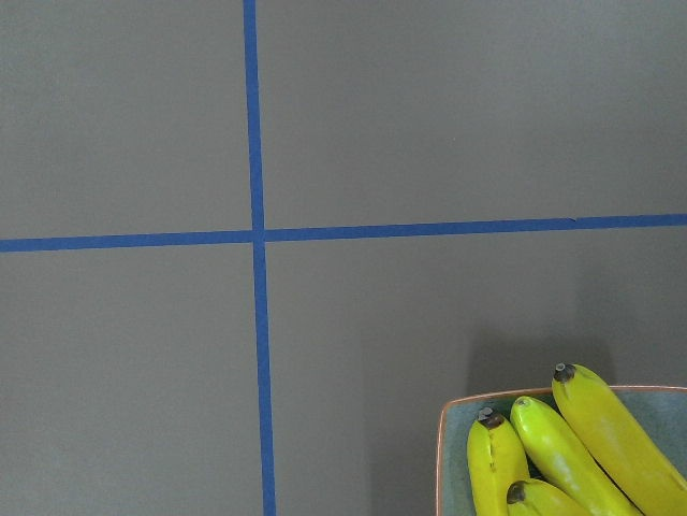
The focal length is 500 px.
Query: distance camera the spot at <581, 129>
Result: 43.0 centimeters.
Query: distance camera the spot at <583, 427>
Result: 33.8 centimeters.
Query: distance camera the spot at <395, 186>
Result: 42.2 centimeters.
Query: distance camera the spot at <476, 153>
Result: 42.5 centimeters.
